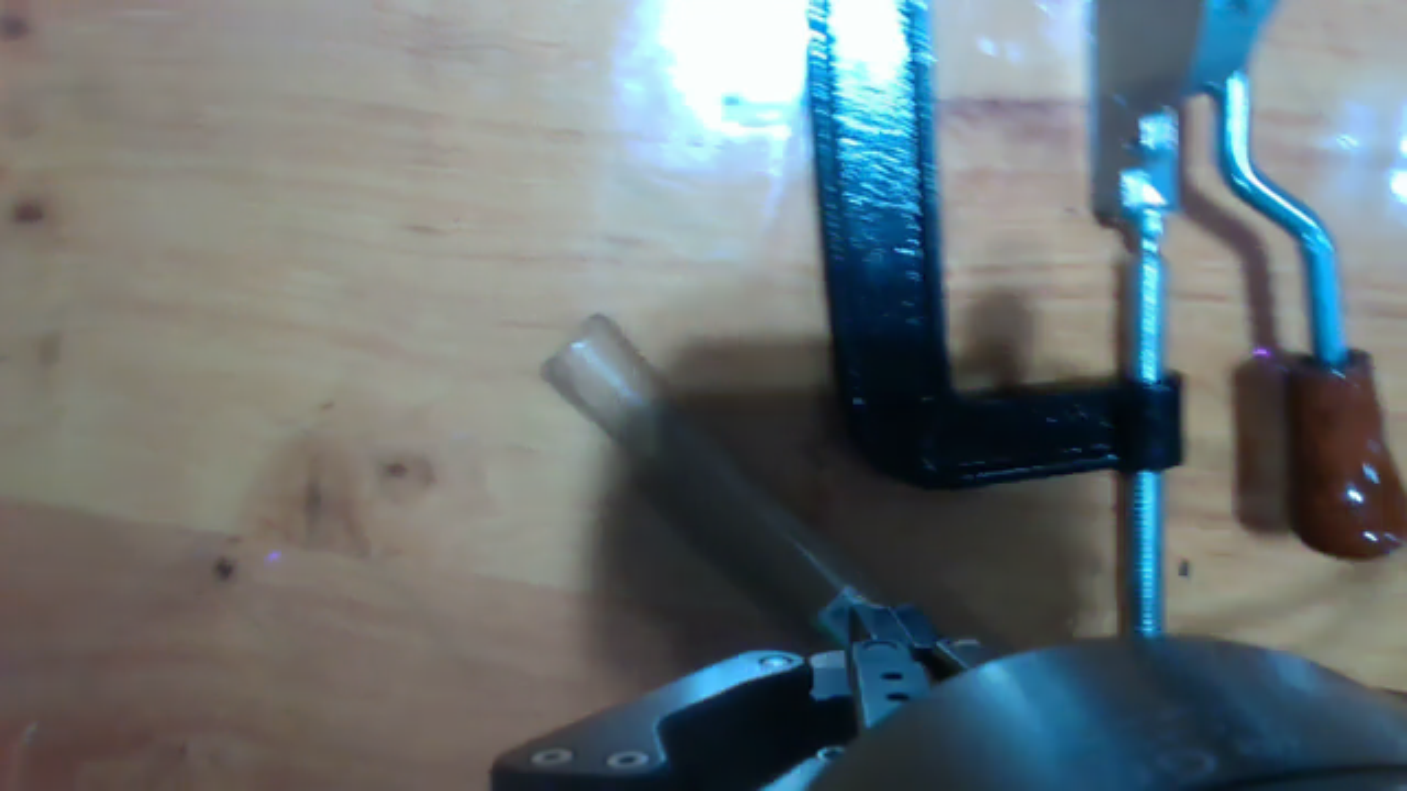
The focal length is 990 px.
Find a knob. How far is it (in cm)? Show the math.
Position in the image: (1346, 484)
Edges: (1343, 366), (1350, 559)
Size in the image = sqrt((1350 - 1343)^2 + (559 - 366)^2) = 193 px
Real size: about 7.3 cm
Distance from the camera = focal length * real size / size in the image = 990 * 7.3 / 193 = 37.4 cm
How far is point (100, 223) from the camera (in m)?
0.407
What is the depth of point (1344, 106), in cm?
39.2
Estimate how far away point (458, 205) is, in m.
0.404
